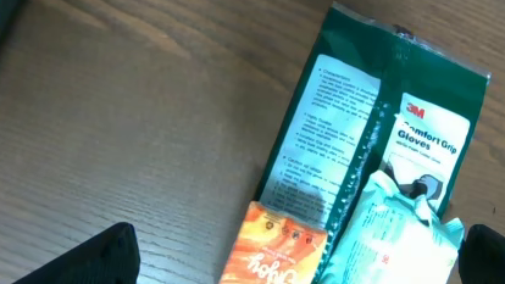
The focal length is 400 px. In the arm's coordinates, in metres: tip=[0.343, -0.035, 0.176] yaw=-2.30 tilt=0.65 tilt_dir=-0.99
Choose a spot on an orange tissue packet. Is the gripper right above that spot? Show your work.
Orange tissue packet: pixel (271, 268)
Spot straight below the gripper: (242, 198)
Offset right in the picture: about 0.016 m
Offset up in the picture: about -0.038 m
Picture right, in the arm's axes = (cos(yaw), sin(yaw)) = (cos(-2.30), sin(-2.30)) = (-0.666, -0.746)
Picture up, in the arm's axes = (-sin(yaw), cos(yaw)) = (0.746, -0.666)
Move = offset right * picture right + offset up * picture up = 0.016 * (-0.666, -0.746) + (-0.038) * (0.746, -0.666) = (-0.039, 0.013) m
New position = tip + move = (0.343, -0.035) + (-0.039, 0.013) = (0.304, -0.022) m
Distance to move = sqrt((-0.039)^2 + 0.013^2) = 0.041 m
Lined up (within 0.02 m)? 0.041 >= 0.02, so no
